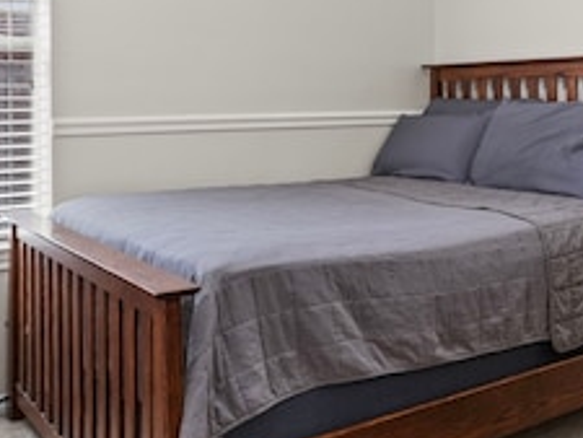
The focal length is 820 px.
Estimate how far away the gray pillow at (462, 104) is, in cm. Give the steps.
Edge pixels: (427, 105), (497, 107)
True size: about 32.5 cm
Size in pixels = sqrt((497 - 427)^2 + (107 - 105)^2) = 70 px
Distance from the camera = focal length * true size / size in pixels = 820 * 32.5 / 70 = 380.7 cm
